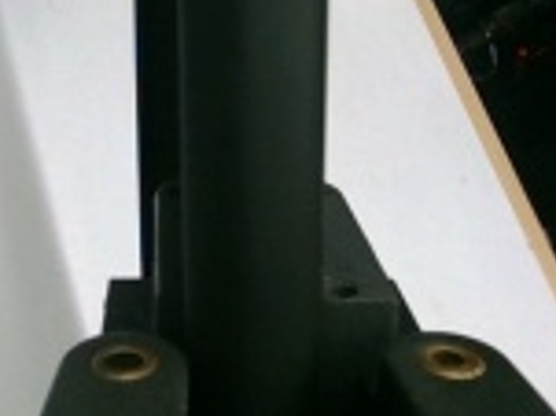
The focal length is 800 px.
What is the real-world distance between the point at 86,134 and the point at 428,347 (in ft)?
0.531

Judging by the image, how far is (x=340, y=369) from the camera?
79mm

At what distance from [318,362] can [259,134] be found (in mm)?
23

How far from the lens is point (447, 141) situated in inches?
16.89

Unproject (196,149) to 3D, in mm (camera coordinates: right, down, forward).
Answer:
(-7, -5, 69)

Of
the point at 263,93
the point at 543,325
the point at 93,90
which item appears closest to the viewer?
the point at 263,93

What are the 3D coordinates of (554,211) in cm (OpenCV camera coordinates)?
(63.8, 0.7, 197.2)

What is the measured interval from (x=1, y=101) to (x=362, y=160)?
177 mm

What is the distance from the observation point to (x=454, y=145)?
431 mm

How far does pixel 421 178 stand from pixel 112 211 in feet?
0.656

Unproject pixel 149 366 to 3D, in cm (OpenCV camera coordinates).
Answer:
(-1.2, 1.4, 7.3)

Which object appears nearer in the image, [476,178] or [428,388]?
[428,388]

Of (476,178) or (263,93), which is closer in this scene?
(263,93)

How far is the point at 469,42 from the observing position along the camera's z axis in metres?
2.013

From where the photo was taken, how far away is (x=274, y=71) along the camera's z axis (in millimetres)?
66

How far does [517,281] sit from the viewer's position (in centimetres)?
40.9

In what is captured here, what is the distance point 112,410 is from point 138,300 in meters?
0.031

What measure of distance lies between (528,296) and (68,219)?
10.83 inches

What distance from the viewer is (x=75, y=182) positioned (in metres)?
0.208

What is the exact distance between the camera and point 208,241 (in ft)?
0.231

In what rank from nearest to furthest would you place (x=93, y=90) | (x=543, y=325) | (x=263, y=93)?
(x=263, y=93), (x=93, y=90), (x=543, y=325)

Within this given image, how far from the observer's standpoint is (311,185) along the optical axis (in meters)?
0.071

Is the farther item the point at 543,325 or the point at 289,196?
the point at 543,325
